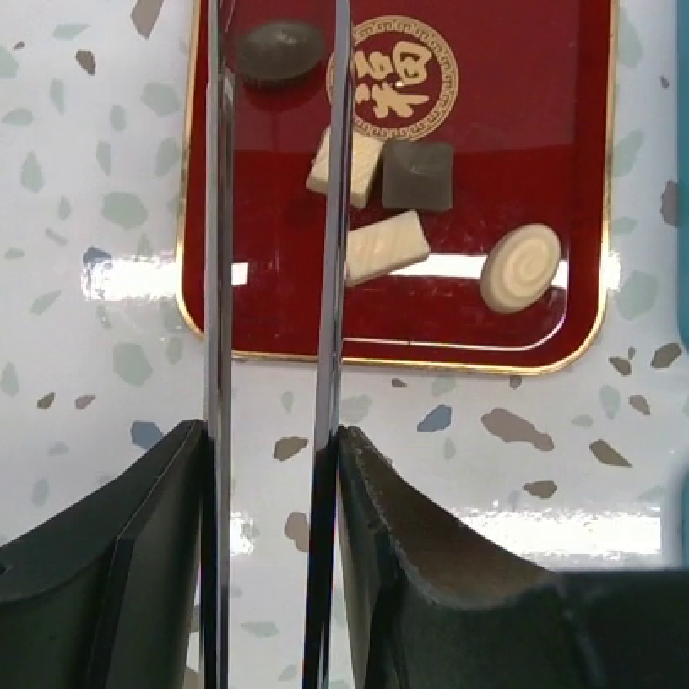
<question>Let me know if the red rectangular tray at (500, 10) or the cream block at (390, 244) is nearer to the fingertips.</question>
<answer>cream block</answer>
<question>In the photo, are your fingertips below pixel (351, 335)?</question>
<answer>yes</answer>
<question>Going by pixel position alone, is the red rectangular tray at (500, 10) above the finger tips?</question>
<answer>yes</answer>
